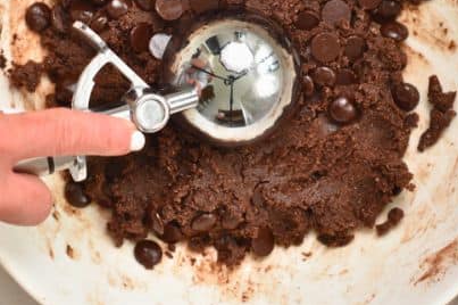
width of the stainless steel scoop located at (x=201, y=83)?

Approximately 0.045 meters.

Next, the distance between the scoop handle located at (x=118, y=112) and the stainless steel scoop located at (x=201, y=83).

Approximately 0.056 meters.

